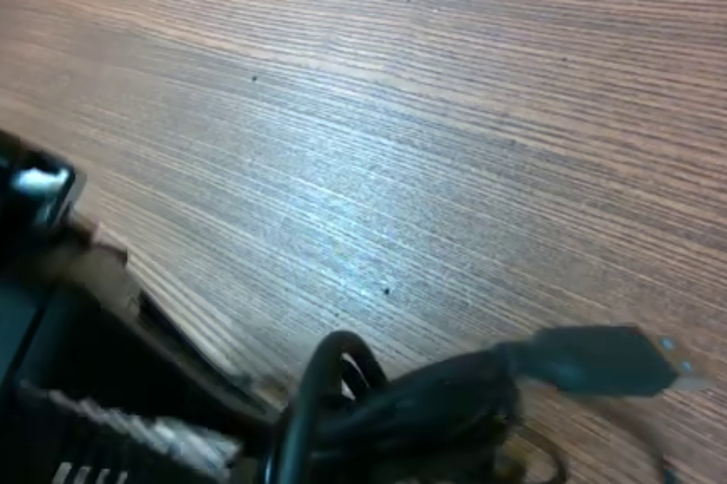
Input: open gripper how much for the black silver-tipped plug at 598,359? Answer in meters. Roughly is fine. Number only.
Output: 0.02
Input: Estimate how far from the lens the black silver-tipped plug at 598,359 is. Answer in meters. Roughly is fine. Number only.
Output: 0.18
